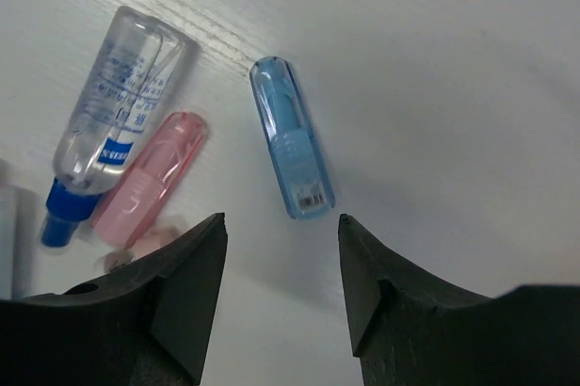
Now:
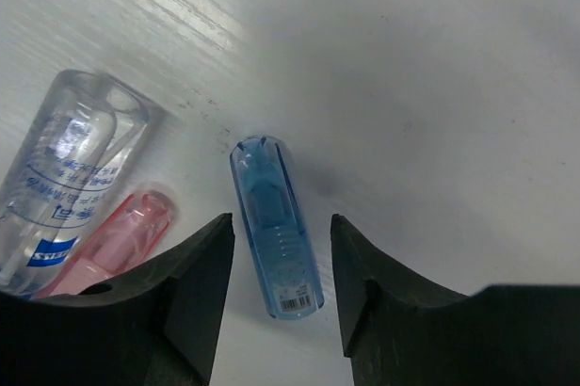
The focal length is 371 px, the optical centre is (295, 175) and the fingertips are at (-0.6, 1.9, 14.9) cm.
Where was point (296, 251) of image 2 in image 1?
[307, 153]
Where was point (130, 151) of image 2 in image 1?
[173, 68]
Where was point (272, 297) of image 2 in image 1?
[290, 196]
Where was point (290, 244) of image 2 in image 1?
[302, 147]
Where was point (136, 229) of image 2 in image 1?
[177, 140]
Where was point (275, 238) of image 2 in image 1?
[289, 142]
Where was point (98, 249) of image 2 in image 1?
[148, 160]
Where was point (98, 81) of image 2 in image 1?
[148, 17]
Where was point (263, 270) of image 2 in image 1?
[281, 170]
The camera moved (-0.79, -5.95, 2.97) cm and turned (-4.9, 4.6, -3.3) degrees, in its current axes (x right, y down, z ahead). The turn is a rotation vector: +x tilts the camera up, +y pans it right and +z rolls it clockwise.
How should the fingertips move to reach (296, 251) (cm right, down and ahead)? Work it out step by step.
Match in image 1: (307, 153)
Lens distortion: small
With the camera's turn undone = (307, 153) rotated by (4.9, -4.6, 3.3) degrees = (279, 121)
Parallax in y = 121 - 251 = -130 px
Pixels from centre = 121 - 175 = -54 px
Depth = (focal length * move down - pixels from centre * move ahead) / parallax = (371 * (-5.95) - (-54) * 2.97) / (-130) = (-2207.45 - (-160.38)) / (-130) = -2047.07 / (-130) = 15.7 cm
Right of the camera = (x - centre x) * depth / focal length = (296 - 295) * 15.7 / 371 = 0.0 cm
Down from the camera = (y - centre y) * depth / focal length = (251 - 175) * 15.7 / 371 = 3.2 cm
Offset = (right, down, depth) - fingertips = (0.0, 3.2, 15.7) - (-0.6, 1.9, 14.9) = (0.6, 1.3, 0.8) cm
Between the fingers? maybe
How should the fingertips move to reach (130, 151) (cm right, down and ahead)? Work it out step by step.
Match in image 1: (173, 68)
Lens distortion: small
With the camera's turn undone = (173, 68) rotated by (4.9, -4.6, 3.3) degrees = (142, 21)
Parallax in y = 21 - 151 = -130 px
Pixels from centre = 21 - 175 = -154 px
Depth = (focal length * move down - pixels from centre * move ahead) / parallax = (371 * (-5.95) - (-154) * 2.97) / (-130) = (-2207.45 - (-457.38)) / (-130) = -1750.07 / (-130) = 13.5 cm
Right of the camera = (x - centre x) * depth / focal length = (130 - 295) * 13.5 / 371 = -6.0 cm
Down from the camera = (y - centre y) * depth / focal length = (151 - 175) * 13.5 / 371 = -0.9 cm
Offset = (right, down, depth) - fingertips = (-6.0, -0.9, 13.5) - (-0.6, 1.9, 14.9) = (-5.4, -2.8, -1.4) cm
Between the fingers? no
